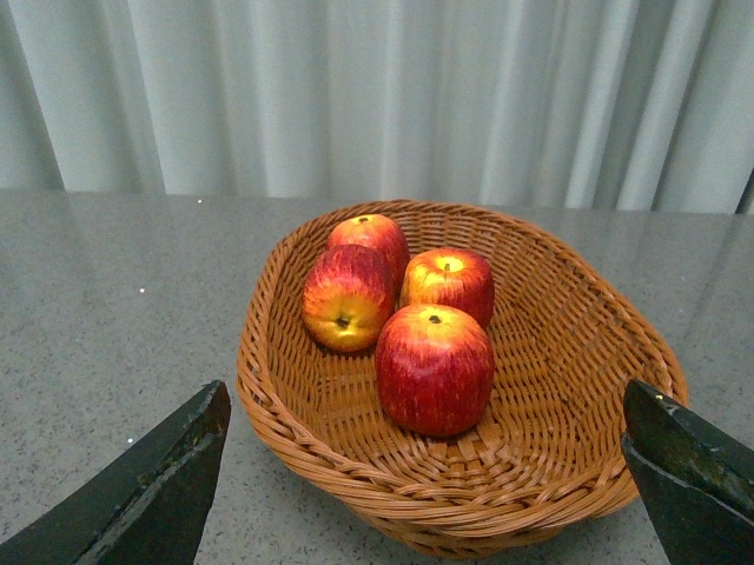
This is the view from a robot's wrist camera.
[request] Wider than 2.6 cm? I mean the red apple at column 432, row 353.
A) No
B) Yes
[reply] B) Yes
